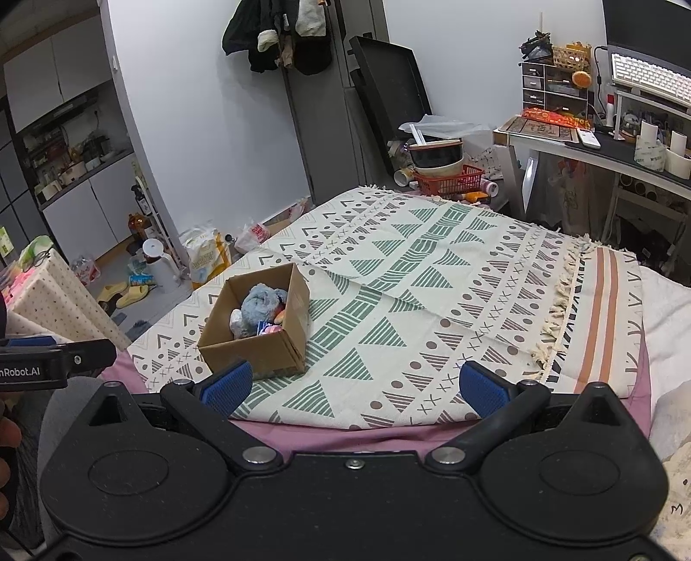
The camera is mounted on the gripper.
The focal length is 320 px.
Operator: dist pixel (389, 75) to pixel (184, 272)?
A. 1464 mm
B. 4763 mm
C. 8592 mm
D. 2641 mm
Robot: A. 1464 mm
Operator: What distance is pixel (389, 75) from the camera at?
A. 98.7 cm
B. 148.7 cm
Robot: A. 98.7 cm
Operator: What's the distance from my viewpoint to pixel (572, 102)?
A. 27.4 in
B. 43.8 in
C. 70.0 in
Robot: A. 27.4 in
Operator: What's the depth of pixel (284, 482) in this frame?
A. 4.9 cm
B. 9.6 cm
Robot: A. 4.9 cm
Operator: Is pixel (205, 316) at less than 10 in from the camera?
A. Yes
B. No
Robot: B. No
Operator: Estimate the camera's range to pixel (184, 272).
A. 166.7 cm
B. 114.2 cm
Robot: A. 166.7 cm
